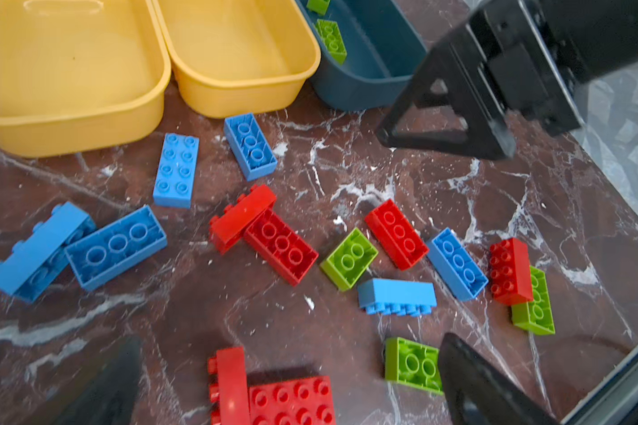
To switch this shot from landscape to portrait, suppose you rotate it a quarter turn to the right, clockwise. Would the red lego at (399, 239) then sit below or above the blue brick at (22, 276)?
below
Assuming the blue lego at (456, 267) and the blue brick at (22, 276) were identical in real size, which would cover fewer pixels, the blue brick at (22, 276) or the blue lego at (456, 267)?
the blue lego
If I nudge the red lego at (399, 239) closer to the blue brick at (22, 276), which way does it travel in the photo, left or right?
left
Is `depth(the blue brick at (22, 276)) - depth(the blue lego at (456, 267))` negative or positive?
negative
